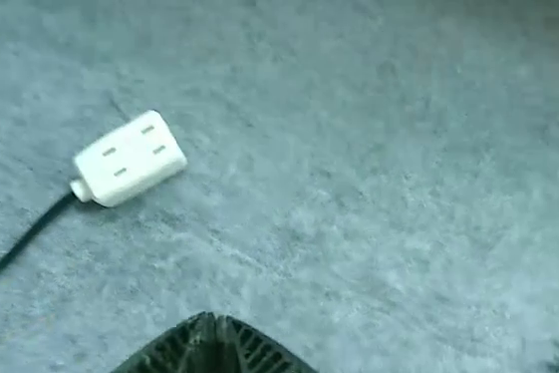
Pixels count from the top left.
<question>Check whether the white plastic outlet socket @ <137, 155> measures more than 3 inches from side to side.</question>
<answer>no</answer>
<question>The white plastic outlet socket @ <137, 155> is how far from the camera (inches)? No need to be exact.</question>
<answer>9 inches</answer>
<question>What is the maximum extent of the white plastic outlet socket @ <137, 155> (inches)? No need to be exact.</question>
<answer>2 inches</answer>
